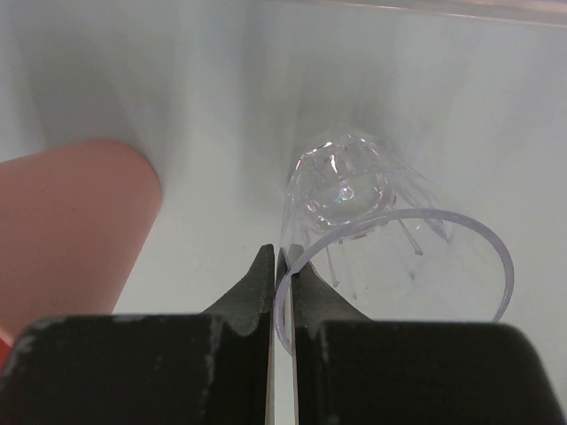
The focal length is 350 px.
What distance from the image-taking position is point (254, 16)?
0.519 ft

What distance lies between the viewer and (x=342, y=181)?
0.625 ft

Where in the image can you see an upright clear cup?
[372,230]

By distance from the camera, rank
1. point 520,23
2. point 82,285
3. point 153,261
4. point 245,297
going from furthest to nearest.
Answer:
point 153,261 → point 520,23 → point 82,285 → point 245,297

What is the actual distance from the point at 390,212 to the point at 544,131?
90 mm

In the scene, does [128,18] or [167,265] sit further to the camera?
[167,265]

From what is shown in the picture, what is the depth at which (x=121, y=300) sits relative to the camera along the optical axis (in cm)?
23.4

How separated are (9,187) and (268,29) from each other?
0.123 meters

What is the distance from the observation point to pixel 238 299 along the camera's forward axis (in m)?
0.088

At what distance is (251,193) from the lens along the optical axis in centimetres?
19.7

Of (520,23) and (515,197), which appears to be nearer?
(520,23)

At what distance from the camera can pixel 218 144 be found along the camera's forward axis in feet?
0.607

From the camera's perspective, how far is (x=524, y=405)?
3.0 centimetres

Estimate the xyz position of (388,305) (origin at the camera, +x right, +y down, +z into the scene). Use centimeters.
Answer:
(6.6, 5.9, 22.5)

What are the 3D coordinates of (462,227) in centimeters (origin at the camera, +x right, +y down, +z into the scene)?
(10.4, 0.8, 20.5)

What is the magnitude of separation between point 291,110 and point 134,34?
0.082 meters

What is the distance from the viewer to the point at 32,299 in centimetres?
9.0

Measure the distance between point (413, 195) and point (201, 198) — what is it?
120 millimetres
